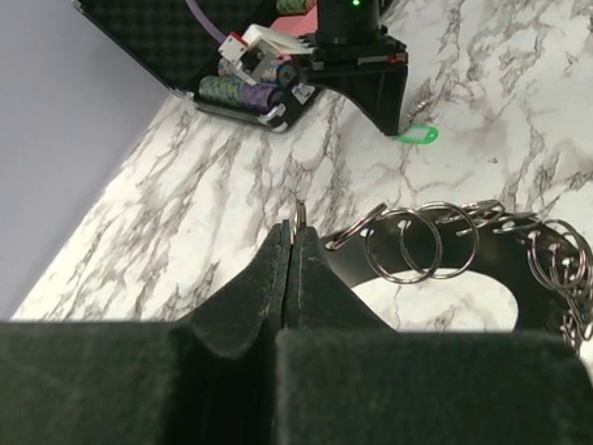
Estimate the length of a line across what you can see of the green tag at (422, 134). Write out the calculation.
Actual span ≈ 3.9 cm
Opposite edges: (402, 134), (438, 134)
Apparent span = 438 − 402 = 36 px
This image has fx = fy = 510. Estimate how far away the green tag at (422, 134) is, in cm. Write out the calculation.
Depth = focal length × actual span / apparent span = 510 × 3.9 / 36 = 55.2 cm
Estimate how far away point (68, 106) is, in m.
0.768
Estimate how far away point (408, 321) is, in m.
0.400
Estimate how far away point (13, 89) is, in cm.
70.7
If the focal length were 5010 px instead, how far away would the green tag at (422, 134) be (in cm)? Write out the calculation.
Depth = focal length × actual span / apparent span = 5010 × 3.9 / 36 = 542.8 cm
